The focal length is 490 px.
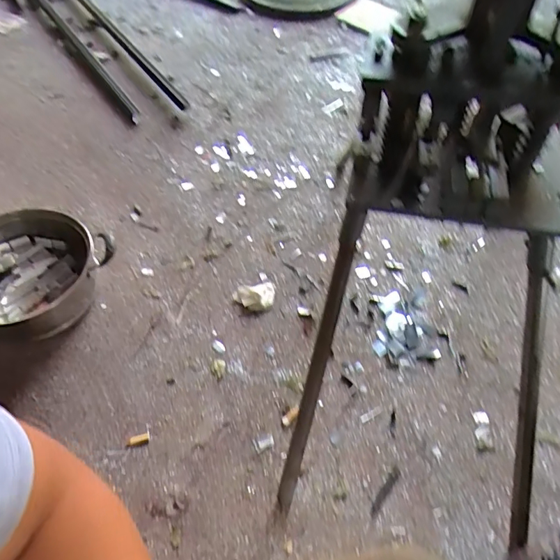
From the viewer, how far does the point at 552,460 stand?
797 millimetres

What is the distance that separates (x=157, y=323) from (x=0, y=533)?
68.7 centimetres

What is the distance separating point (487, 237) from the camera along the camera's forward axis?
108.9cm

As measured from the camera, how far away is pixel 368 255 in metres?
1.044

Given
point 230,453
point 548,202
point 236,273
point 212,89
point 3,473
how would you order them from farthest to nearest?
point 212,89
point 236,273
point 230,453
point 548,202
point 3,473

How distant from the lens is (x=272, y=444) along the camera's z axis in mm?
796

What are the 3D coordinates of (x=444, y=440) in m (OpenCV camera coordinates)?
(0.272, 0.266, 0.809)

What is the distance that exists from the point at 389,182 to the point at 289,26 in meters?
1.291

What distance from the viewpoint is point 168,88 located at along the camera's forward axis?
140.8cm

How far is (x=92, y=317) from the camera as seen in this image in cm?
94.8

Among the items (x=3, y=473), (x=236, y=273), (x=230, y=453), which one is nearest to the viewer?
(x=3, y=473)

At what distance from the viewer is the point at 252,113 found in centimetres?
138.4

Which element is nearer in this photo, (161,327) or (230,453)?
(230,453)

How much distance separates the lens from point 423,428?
0.822 metres

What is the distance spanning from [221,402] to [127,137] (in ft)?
2.777

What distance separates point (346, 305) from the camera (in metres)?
0.969

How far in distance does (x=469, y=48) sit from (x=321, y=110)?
2.820 feet

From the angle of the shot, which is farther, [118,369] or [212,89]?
[212,89]

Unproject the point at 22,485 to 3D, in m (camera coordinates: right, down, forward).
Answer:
(-0.151, 0.121, 0.286)

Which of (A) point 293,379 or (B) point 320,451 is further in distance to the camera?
(A) point 293,379

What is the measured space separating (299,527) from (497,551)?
290 mm

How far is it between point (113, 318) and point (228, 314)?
22.7 cm

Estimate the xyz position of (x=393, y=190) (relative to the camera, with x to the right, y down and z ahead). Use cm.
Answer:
(15.7, -12.4, 67.5)
